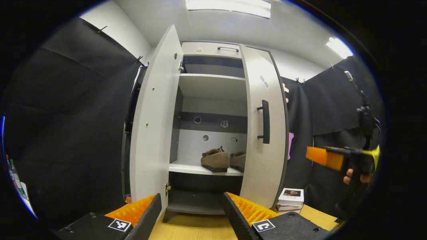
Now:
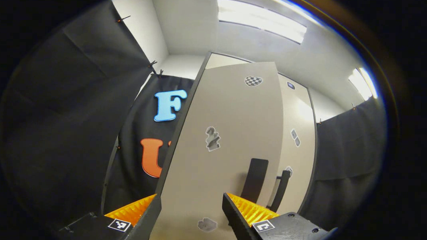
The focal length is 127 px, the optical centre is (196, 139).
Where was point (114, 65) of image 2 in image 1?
[108, 67]
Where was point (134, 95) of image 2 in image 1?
[130, 88]
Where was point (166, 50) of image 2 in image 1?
[147, 44]
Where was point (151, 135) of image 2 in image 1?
hidden
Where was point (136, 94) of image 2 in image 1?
[132, 86]
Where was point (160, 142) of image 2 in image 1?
hidden
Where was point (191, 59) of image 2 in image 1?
hidden
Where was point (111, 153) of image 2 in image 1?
[122, 140]
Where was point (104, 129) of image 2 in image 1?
[113, 119]
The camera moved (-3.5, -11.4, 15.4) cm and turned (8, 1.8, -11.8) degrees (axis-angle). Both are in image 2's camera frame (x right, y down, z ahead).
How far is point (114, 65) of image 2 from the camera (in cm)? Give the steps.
In image 1: (108, 67)
Lens distortion: too large to triangulate
Estimated depth ~ 55.7 cm
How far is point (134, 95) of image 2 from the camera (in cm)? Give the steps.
In image 1: (130, 88)
Lens distortion: too large to triangulate
Estimated depth ~ 88.9 cm
